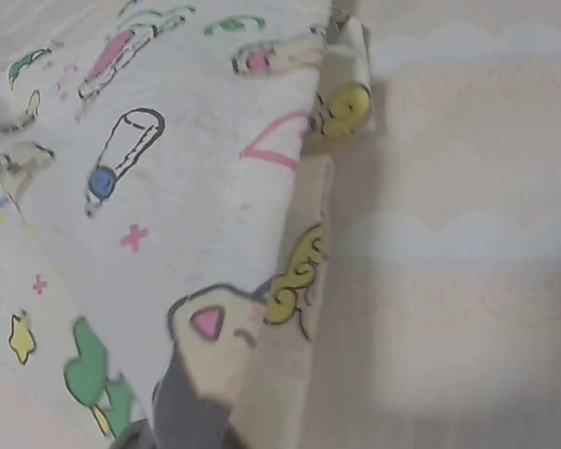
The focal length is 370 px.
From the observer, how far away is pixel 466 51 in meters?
0.136

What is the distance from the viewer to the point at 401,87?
0.142m

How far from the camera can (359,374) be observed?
11.5 centimetres

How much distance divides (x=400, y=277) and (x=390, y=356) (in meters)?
0.025

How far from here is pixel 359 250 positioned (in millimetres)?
129

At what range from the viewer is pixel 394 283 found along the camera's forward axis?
0.398ft

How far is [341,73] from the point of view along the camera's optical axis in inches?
5.31

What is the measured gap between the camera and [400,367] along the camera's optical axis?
112 millimetres

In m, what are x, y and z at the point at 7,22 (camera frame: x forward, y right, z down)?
(0.411, -0.385, -0.311)

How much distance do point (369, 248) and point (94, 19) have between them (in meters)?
0.297

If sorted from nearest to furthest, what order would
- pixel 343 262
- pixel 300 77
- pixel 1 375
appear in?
pixel 300 77 < pixel 343 262 < pixel 1 375

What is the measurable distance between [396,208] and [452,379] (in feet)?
0.184

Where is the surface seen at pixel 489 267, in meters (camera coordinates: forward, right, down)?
(0.112, 0.064, 0.013)

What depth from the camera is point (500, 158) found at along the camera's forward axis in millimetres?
120

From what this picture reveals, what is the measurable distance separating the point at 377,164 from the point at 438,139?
0.023 metres

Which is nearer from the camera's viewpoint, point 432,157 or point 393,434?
point 393,434

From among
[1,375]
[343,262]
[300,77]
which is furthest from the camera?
[1,375]

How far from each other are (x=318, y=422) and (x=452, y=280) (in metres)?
0.060

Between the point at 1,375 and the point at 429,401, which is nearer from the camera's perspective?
the point at 429,401

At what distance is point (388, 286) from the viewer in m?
0.121

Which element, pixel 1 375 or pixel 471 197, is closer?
pixel 471 197

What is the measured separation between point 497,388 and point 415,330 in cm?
3.0

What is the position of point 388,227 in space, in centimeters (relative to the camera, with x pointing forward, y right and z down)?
(12.8, 3.6, 0.1)
